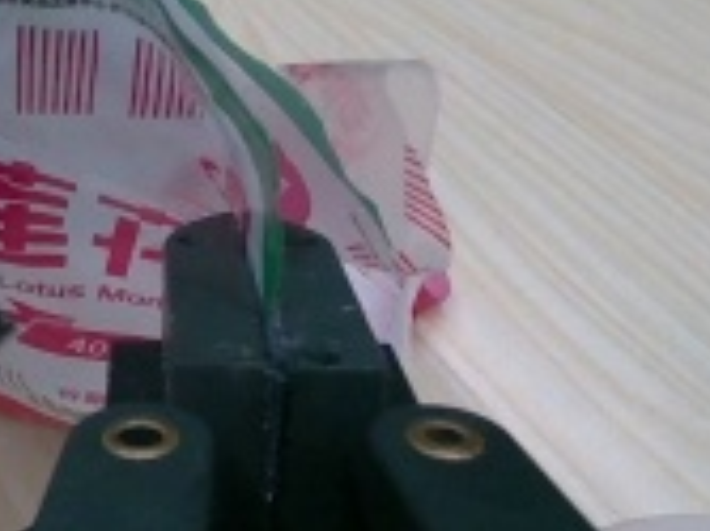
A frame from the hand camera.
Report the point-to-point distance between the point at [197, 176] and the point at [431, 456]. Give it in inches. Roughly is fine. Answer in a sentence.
The point at [431, 456] lies at a distance from the point at [197, 176] of about 2 inches.
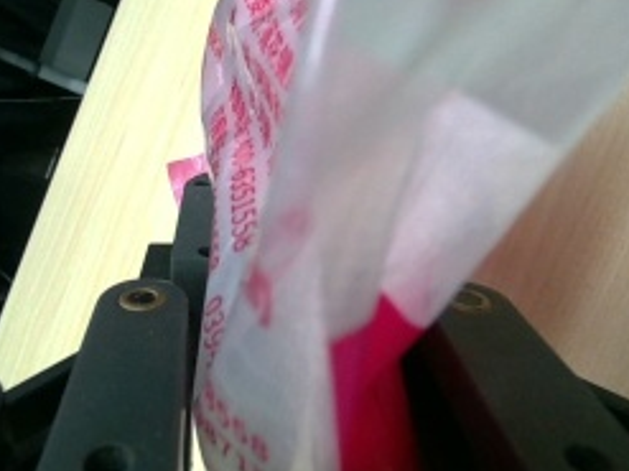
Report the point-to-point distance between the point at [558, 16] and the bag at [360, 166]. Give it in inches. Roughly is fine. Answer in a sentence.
The bag at [360, 166] lies at a distance from the point at [558, 16] of about 1 inch.
